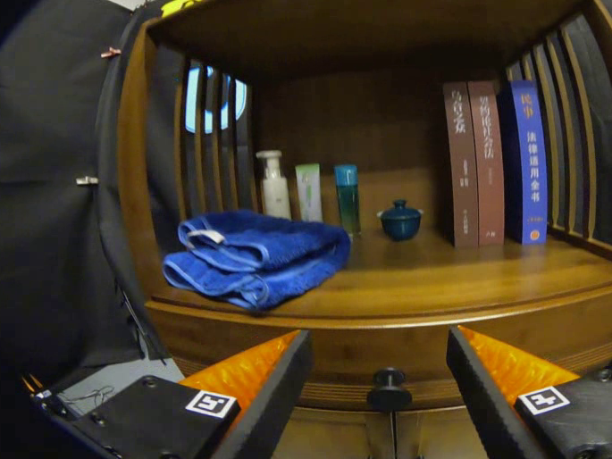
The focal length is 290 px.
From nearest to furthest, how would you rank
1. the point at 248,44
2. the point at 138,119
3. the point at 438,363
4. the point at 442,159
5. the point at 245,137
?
1. the point at 438,363
2. the point at 138,119
3. the point at 248,44
4. the point at 442,159
5. the point at 245,137

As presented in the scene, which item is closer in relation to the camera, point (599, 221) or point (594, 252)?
point (594, 252)

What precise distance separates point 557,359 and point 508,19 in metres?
0.479

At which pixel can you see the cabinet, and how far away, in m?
(606, 147), 0.441 m

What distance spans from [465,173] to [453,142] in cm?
5.3

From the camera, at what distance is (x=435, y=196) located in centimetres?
52.5

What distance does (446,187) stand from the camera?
513 millimetres

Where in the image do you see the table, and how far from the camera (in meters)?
(445,274), 0.298 meters

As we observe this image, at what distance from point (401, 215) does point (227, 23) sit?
16.24 inches

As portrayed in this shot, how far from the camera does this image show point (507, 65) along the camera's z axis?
368mm

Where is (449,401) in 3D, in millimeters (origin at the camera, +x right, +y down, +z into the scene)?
(131, 209, 225)

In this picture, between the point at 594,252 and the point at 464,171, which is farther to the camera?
the point at 464,171

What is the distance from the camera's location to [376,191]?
0.564 meters

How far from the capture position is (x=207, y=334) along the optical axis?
0.925 ft

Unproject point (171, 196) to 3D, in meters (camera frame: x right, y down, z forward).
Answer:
(-0.537, -0.137, 1.056)

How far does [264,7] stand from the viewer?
239mm

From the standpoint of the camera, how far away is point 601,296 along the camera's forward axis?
0.159m

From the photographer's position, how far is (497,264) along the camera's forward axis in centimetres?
28.9

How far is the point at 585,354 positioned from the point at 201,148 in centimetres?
60.0
